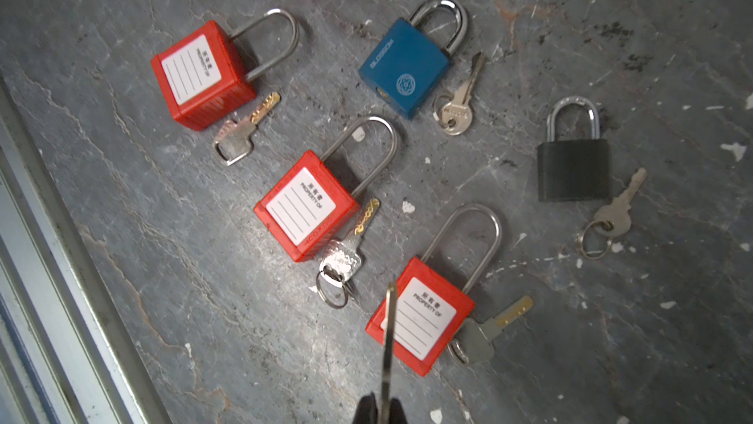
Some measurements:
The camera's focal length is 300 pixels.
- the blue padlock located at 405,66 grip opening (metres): 0.038
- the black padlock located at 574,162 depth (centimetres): 15.4
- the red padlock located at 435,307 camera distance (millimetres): 152
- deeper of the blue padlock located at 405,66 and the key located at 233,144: key
